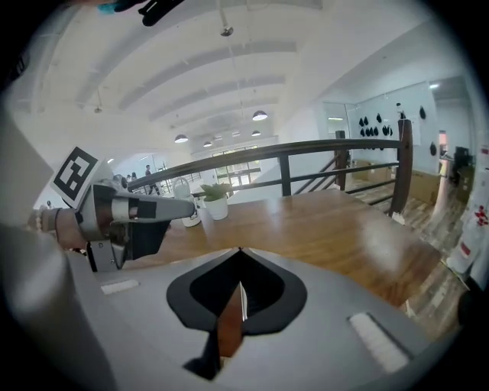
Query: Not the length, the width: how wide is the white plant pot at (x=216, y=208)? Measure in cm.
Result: about 8 cm
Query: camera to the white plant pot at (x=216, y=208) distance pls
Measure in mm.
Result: about 474 mm
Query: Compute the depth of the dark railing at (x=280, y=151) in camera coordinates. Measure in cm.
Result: about 66 cm
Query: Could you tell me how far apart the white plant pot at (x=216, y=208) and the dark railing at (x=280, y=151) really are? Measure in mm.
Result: about 503 mm
